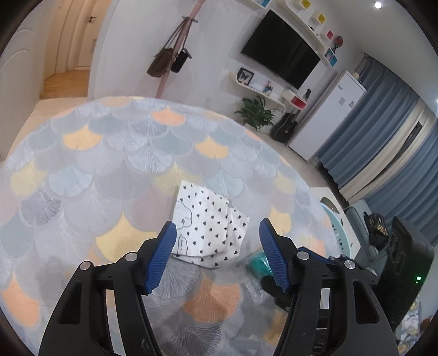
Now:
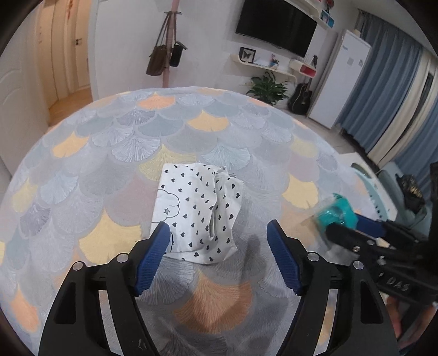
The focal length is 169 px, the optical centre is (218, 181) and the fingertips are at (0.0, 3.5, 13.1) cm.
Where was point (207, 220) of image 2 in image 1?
[221, 236]
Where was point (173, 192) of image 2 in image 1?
[188, 207]
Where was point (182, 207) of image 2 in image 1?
[194, 220]
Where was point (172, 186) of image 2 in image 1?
[188, 201]
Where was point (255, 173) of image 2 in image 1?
[246, 201]
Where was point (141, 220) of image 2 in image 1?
[157, 227]
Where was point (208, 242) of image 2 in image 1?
[221, 252]
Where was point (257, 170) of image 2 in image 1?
[247, 198]
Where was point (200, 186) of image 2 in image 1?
[211, 208]
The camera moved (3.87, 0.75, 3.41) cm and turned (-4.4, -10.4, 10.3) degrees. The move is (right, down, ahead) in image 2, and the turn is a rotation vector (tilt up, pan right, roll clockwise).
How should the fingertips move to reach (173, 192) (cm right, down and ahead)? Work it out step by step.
In image 1: (188, 207)
Lens distortion: small
With the camera's turn undone = (188, 207) rotated by (4.4, 10.4, -10.3) degrees = (223, 196)
Disparity in x = 223 - 173 = 50 px
Pixels from centre = 223 - 218 = 5 px
Depth = (focal length × move right - pixels from centre × move ahead) / disparity = (169 × 3.87 - 5 × 3.41) / 50 = (654.03 - 17.05) / 50 = 636.98 / 50 = 12.7 cm
Right of the camera = (x - centre x) × depth / focal length = (173 - 218) × 12.7 / 169 = -3.4 cm
Down from the camera = (y - centre y) × depth / focal length = (192 - 181) × 12.7 / 169 = 0.8 cm
Offset = (right, down, depth) - fingertips = (-3.4, 0.8, 12.7) - (0.0, 3.5, 13.1) = (-3.4, -2.7, -0.4) cm
If I closed now, would that point be between the fingertips? no
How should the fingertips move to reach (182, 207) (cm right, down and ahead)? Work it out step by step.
In image 1: (194, 220)
Lens distortion: small
With the camera's turn undone = (194, 220) rotated by (4.4, 10.4, -10.3) degrees = (231, 207)
Disparity in x = 231 - 182 = 49 px
Pixels from centre = 231 - 218 = 13 px
Depth = (focal length × move right - pixels from centre × move ahead) / disparity = (169 × 3.87 - 13 × 3.41) / 49 = (654.03 - 44.33) / 49 = 609.7 / 49 = 12.4 cm
Right of the camera = (x - centre x) × depth / focal length = (182 - 218) × 12.4 / 169 = -2.6 cm
Down from the camera = (y - centre y) × depth / focal length = (207 - 181) × 12.4 / 169 = 1.9 cm
Offset = (right, down, depth) - fingertips = (-2.6, 1.9, 12.4) - (0.0, 3.5, 13.1) = (-2.6, -1.6, -0.7) cm
If I closed now, would that point be between the fingertips? maybe
